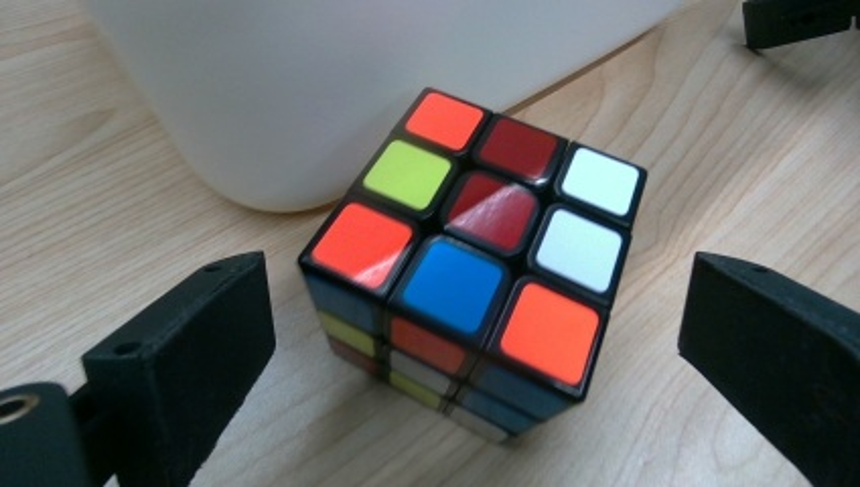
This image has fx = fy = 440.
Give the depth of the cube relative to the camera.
About 3.3 inches
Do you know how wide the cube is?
About 2.2 inches
